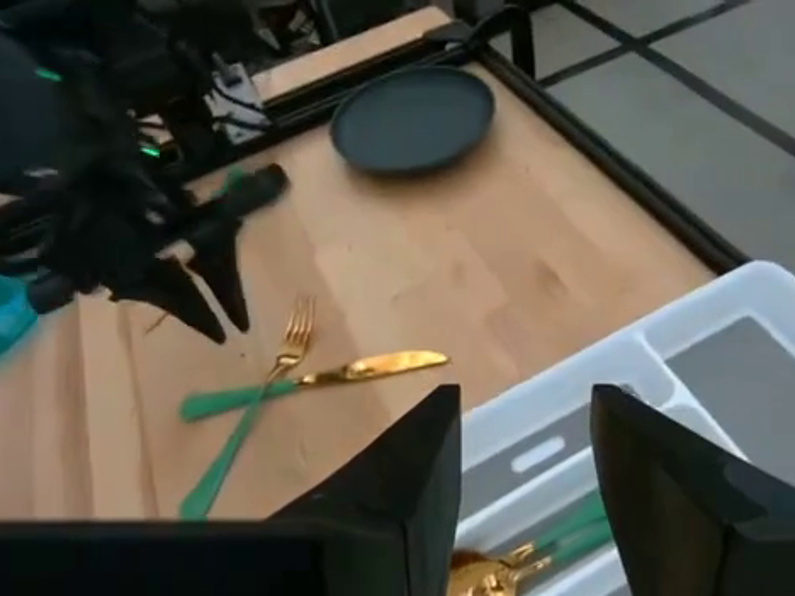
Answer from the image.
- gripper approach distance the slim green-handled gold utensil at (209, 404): 0.308 meters.
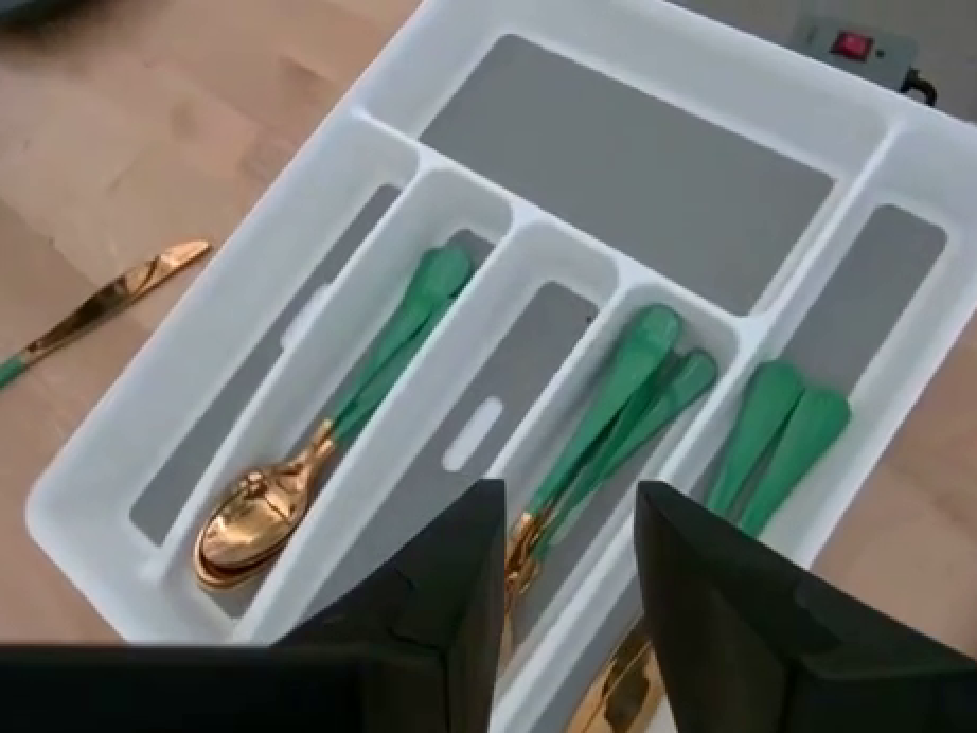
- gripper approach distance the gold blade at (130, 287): 0.308 meters.
